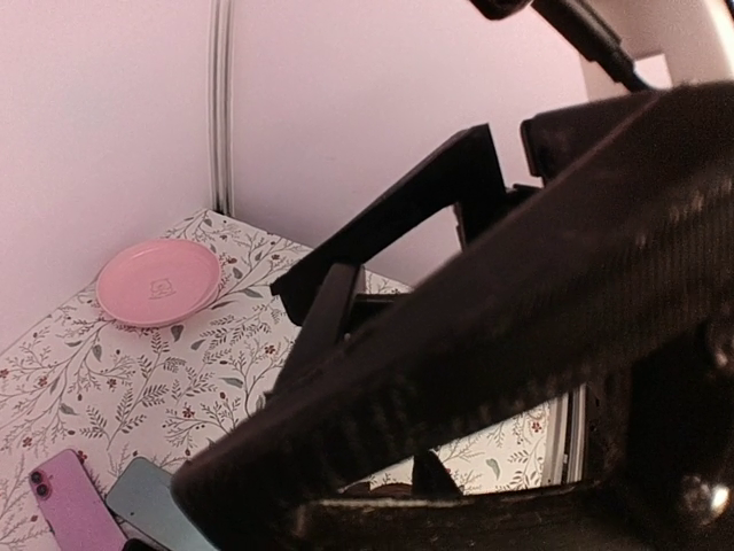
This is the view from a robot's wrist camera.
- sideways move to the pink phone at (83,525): 27.5 cm left.
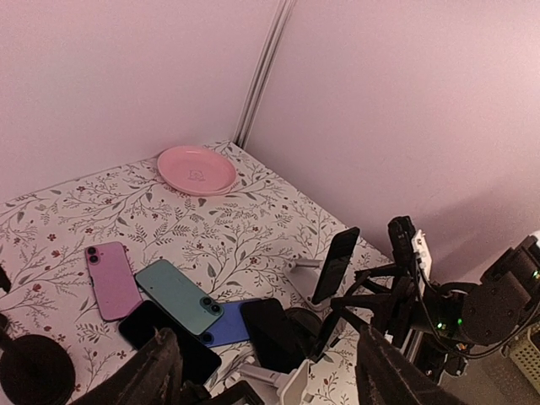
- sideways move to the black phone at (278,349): 1.6 cm right.
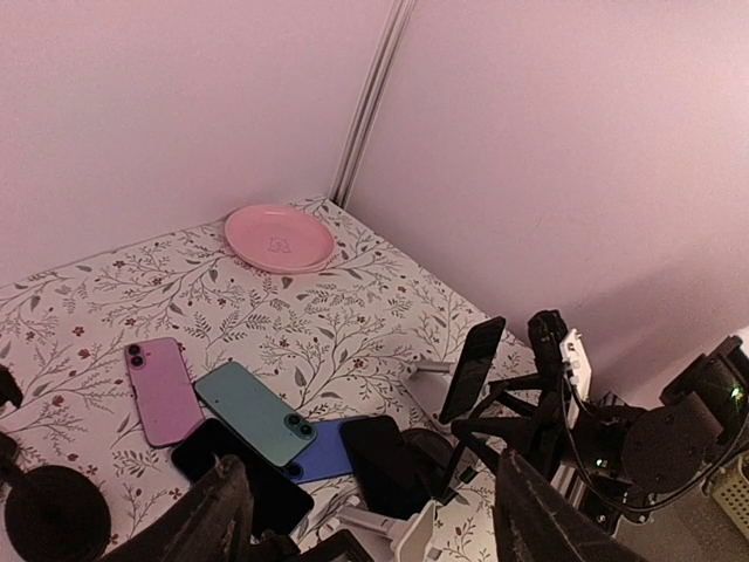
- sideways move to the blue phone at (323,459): 5.3 cm left.
